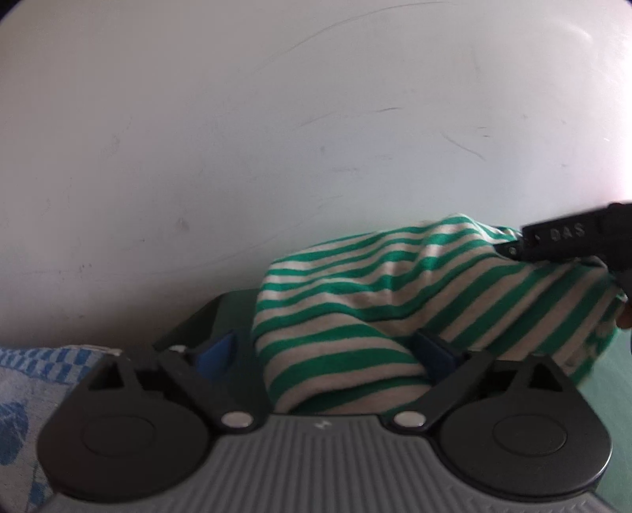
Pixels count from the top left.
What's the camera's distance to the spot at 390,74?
The depth of the spot at 390,74 is 22.8 centimetres.
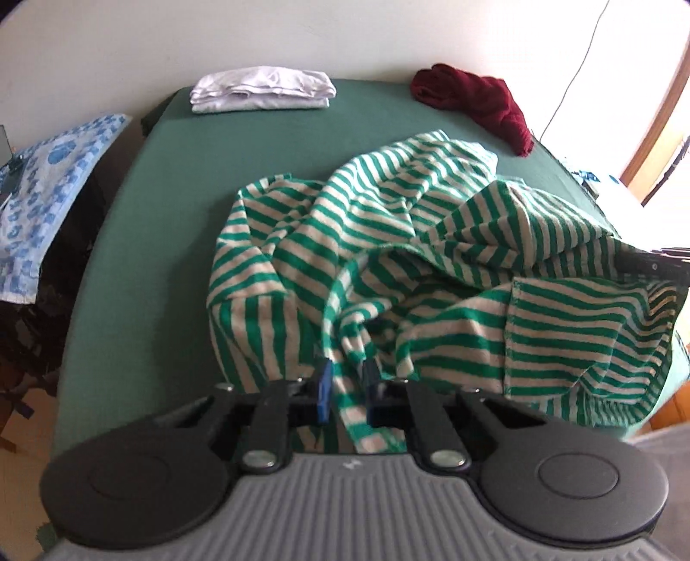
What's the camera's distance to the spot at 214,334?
The depth of the spot at 214,334 is 20.7 centimetres.
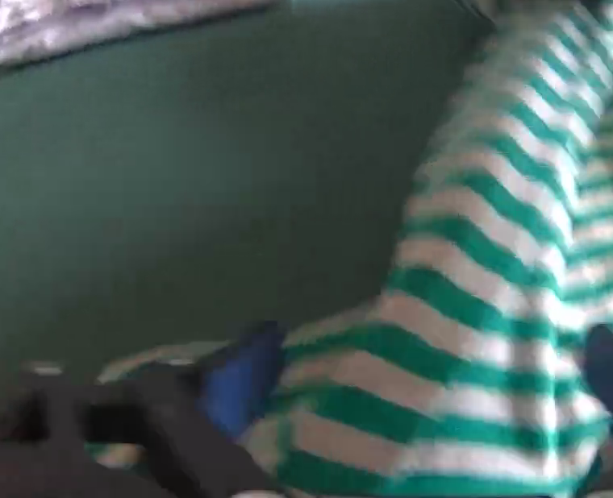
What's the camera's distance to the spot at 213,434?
The depth of the spot at 213,434 is 8.1 centimetres.
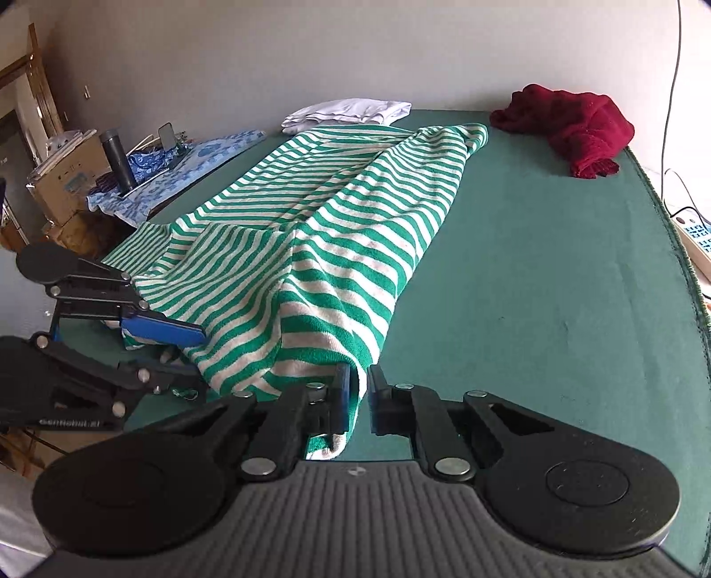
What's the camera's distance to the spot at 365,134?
The depth of the spot at 365,134 is 54.2 centimetres.
